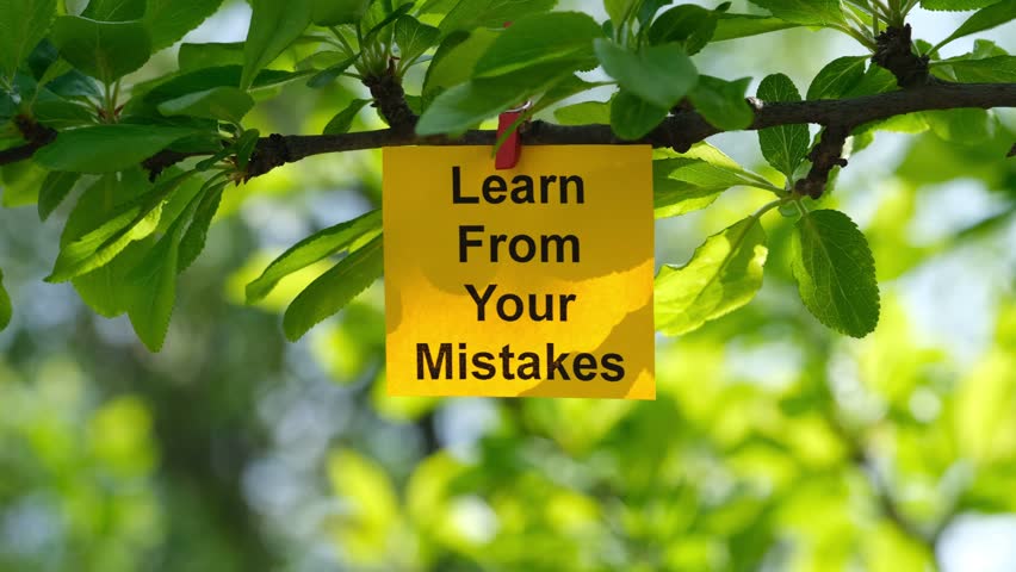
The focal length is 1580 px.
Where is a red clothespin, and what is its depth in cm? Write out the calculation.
Position in the image: (513, 140)
Endpoints: (507, 168), (510, 23)
Apparent span = √((510 − 507)² + (168 − 23)²) = 145 px
Real span ≈ 4.0 cm
Depth = focal length × real span / apparent span = 1580 × 4.0 / 145 = 43.6 cm
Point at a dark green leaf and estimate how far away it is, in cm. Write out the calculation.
Position in the image: (158, 284)
Endpoints: (142, 341), (194, 197)
Apparent span = √((194 − 142)² + (341 − 197)²) = 153 px
Real span ≈ 4.3 cm
Depth = focal length × real span / apparent span = 1580 × 4.3 / 153 = 44.4 cm
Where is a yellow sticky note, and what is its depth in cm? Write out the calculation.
Position in the image: (519, 272)
Endpoints: (385, 260), (650, 284)
Apparent span = √((650 − 385)² + (284 − 260)²) = 266 px
Real span ≈ 7.5 cm
Depth = focal length × real span / apparent span = 1580 × 7.5 / 266 = 44.5 cm
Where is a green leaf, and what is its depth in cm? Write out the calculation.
Position in the image: (106, 147)
Endpoints: (35, 157), (192, 132)
Apparent span = √((192 − 35)² + (157 − 132)²) = 159 px
Real span ≈ 4.1 cm
Depth = focal length × real span / apparent span = 1580 × 4.1 / 159 = 40.7 cm
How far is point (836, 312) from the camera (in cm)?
45.5
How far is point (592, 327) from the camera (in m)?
0.447
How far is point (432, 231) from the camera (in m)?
0.445
